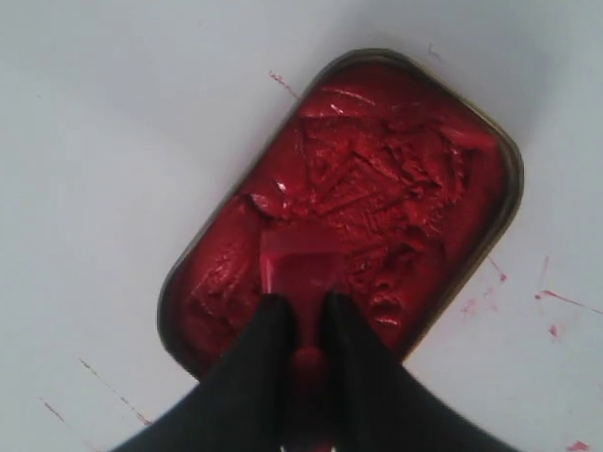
The spot at (317, 18) sits 18.8 centimetres from the camera.
The spot at (88, 176) lies at roughly 19.5 centimetres from the camera.
The camera is separated from the spot at (350, 232) by 18.5 centimetres.
The spot at (14, 247) sits 19.7 centimetres from the camera.
A string stretched from the spot at (88, 176) to the spot at (350, 232) would measure 10.8 centimetres.
Along the camera's viewing axis, the spot at (168, 406) is 19.6 centimetres out.
As the crow flies, the spot at (317, 18) to the spot at (245, 276) is 10.5 centimetres.
